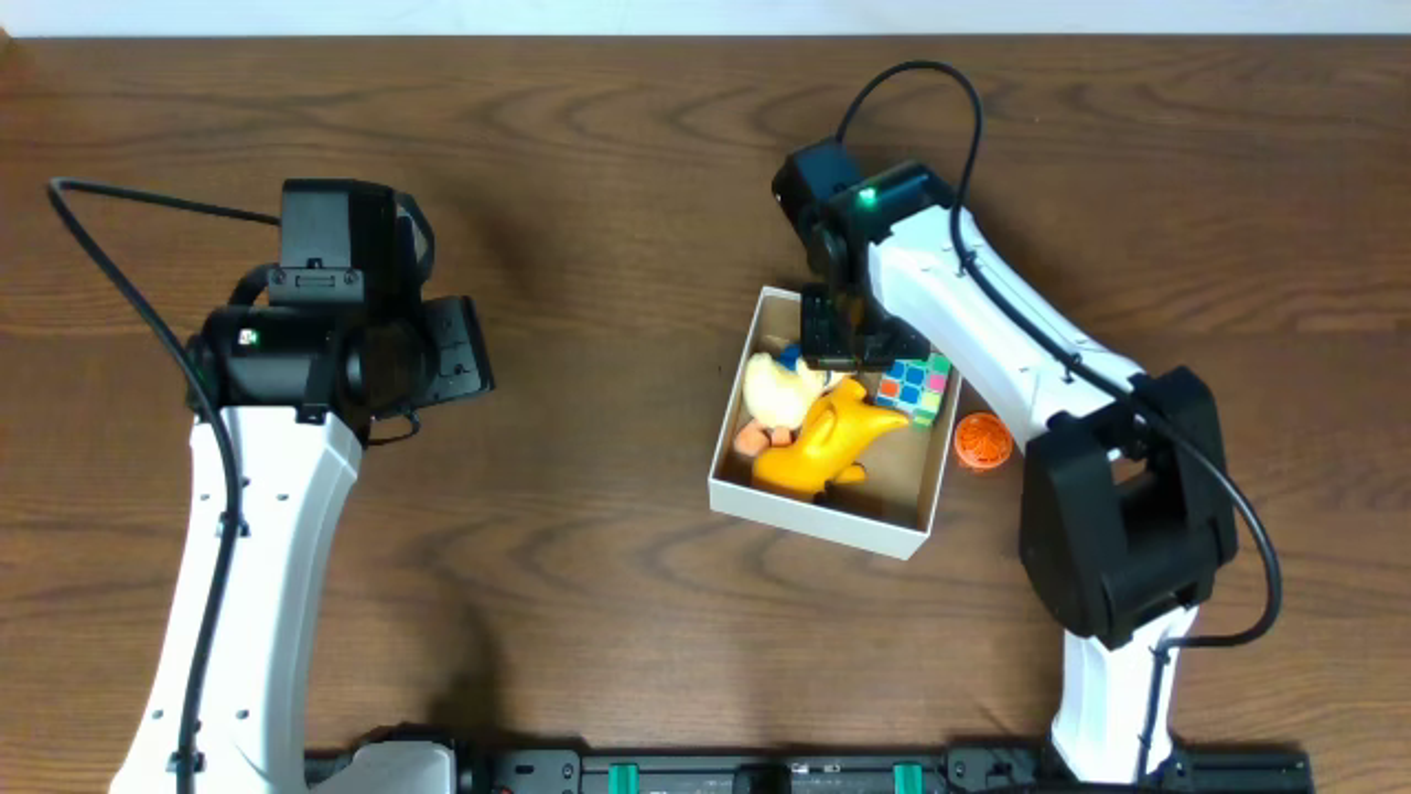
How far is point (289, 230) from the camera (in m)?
0.529
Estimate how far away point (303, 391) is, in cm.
46.3
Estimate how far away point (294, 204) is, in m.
0.529
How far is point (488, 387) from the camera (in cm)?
67.5
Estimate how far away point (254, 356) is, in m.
0.471
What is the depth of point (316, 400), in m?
0.461
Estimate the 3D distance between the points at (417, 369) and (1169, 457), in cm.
42.9
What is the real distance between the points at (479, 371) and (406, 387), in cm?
6.4
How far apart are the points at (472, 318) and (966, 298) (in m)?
0.325
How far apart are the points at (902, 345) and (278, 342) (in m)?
0.476
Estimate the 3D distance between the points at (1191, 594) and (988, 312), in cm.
18.3
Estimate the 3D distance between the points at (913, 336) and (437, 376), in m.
0.366
